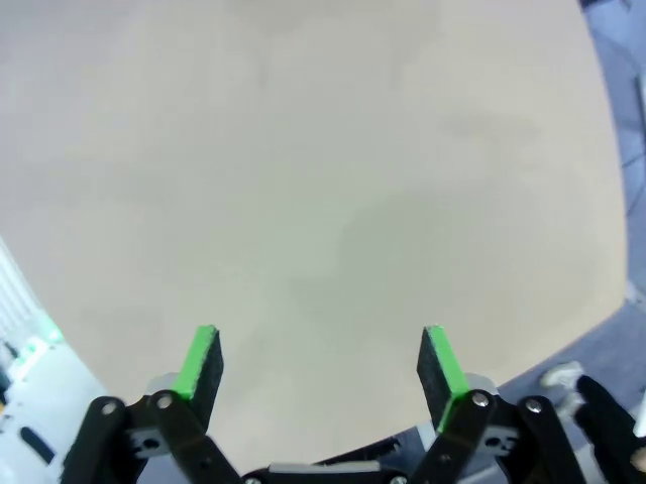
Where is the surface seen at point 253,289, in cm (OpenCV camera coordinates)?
(-5.9, 3.4, 29.9)

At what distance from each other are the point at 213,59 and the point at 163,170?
92 mm

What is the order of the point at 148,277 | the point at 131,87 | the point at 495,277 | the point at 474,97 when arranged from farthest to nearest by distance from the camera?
the point at 495,277 → the point at 148,277 → the point at 474,97 → the point at 131,87

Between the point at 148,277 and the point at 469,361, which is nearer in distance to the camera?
the point at 148,277

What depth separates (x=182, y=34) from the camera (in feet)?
0.72

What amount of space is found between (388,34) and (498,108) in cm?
10.7

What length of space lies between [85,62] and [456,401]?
322mm

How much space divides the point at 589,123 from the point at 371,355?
0.31 meters

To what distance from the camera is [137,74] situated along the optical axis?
227mm

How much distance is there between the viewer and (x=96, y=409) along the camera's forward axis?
0.267ft

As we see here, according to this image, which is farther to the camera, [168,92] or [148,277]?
[148,277]

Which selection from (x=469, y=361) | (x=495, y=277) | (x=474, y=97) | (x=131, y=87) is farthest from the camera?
(x=469, y=361)

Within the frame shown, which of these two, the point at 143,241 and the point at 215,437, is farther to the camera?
the point at 215,437

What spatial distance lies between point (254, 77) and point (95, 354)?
306 mm

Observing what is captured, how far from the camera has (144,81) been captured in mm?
230

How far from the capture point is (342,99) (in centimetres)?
25.0

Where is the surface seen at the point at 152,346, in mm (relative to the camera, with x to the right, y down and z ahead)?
(-164, 93, 312)

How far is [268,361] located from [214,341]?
0.22 m

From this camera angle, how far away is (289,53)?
9.22 inches

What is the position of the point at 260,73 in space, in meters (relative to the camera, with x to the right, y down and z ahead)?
(-0.046, -0.126, 0.238)

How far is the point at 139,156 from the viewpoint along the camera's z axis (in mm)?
251

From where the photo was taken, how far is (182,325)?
0.31m

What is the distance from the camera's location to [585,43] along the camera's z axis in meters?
0.24
